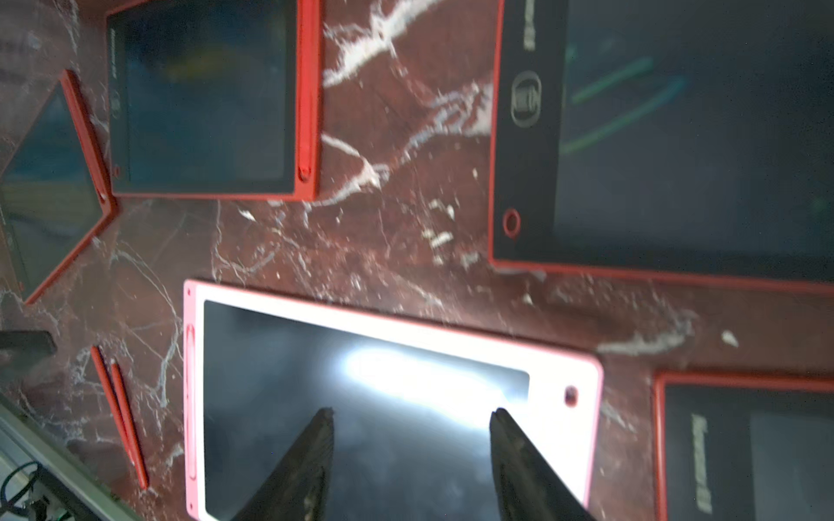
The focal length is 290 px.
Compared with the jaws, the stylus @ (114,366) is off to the left.
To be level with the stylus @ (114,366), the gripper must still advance 0.14 meters.
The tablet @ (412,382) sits 0.07 meters from the gripper's fingertips.
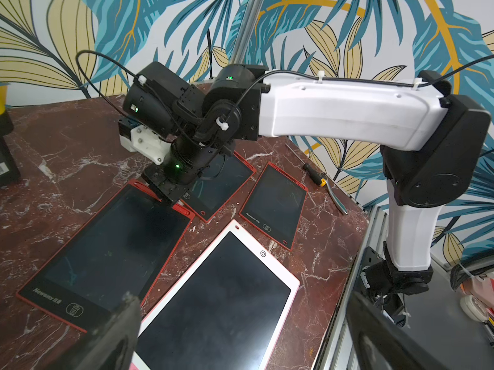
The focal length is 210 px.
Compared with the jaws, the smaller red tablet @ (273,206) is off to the right.
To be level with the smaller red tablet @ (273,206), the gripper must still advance 0.39 meters.
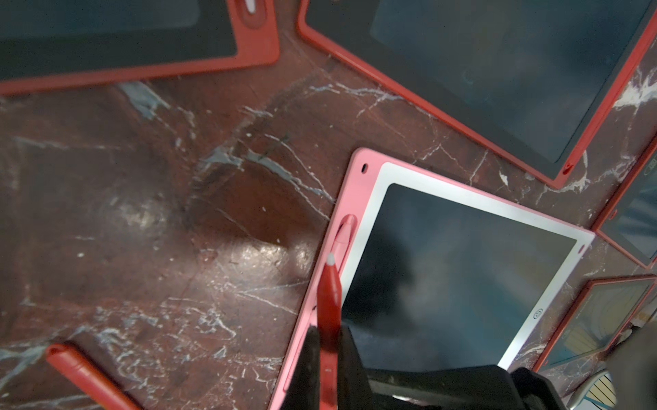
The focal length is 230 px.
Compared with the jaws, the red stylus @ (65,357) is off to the left.
